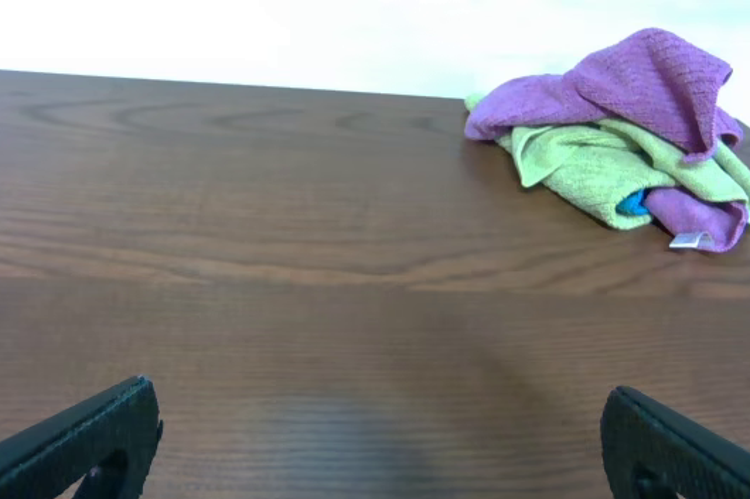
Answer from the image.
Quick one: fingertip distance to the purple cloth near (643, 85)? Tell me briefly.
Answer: The purple cloth near (643, 85) is 40.6 centimeters away.
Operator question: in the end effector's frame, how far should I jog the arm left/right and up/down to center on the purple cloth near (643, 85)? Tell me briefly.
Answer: Go 22.2 centimeters to the right and 4.0 centimeters up.
